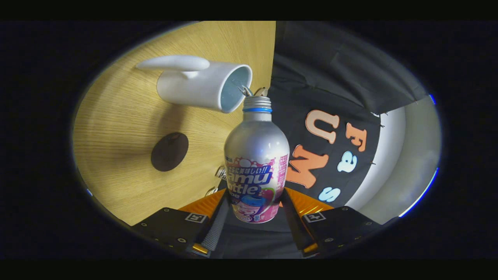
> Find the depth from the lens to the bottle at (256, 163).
101 mm.
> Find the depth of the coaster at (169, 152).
206 mm.
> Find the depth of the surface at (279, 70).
691 mm.
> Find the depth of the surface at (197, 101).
125 mm.
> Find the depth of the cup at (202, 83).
107 mm.
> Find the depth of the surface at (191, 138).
269 mm.
